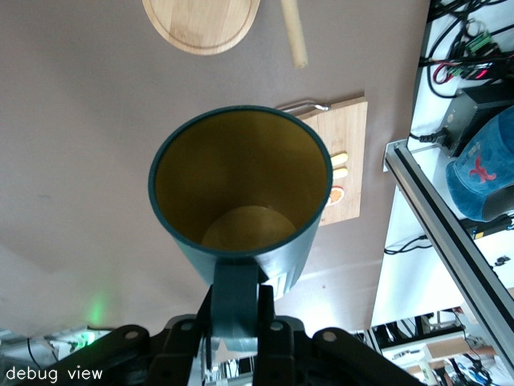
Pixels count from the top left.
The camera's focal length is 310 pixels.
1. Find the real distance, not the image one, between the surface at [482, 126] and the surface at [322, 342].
Approximately 58.9 cm
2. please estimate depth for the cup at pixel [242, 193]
Approximately 20.2 cm
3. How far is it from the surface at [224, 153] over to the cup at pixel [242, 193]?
Approximately 3.8 cm
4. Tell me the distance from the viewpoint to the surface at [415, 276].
Approximately 114.2 cm
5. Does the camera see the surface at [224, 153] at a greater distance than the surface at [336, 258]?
No
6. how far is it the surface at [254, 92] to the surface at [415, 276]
Approximately 99.3 cm
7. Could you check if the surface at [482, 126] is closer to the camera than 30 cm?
No
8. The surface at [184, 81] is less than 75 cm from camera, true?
Yes
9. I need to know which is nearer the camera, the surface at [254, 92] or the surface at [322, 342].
The surface at [322, 342]
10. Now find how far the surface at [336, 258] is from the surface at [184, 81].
Approximately 69.0 cm
